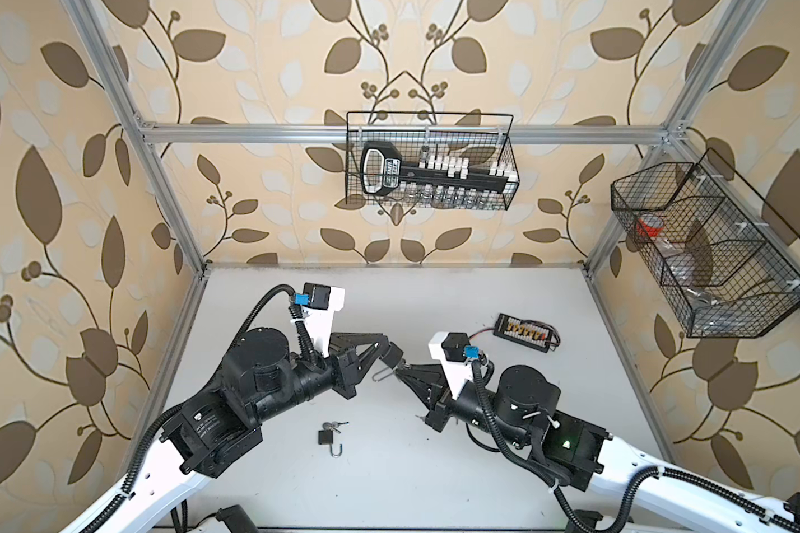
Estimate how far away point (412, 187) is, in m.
0.89
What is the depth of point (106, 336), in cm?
86.6
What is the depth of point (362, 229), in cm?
116.7
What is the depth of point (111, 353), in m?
0.89
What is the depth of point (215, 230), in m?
1.18
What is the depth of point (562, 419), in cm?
54.5
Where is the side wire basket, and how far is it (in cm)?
(730, 267), 74.2 cm
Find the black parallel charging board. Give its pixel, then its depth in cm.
(532, 334), 105.5 cm
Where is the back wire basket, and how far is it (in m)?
(418, 159), 0.832 m
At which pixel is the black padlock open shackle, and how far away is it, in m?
(324, 436), 0.896 m
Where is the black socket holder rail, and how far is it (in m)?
(383, 172), 0.860 m
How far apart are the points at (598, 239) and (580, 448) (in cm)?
86.6
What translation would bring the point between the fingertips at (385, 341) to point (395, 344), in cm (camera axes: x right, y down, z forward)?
1.5, 0.5, 1.0
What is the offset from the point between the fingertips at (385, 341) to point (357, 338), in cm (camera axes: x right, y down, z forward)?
-4.0, -0.7, -3.5
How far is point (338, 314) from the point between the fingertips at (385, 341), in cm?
9.7
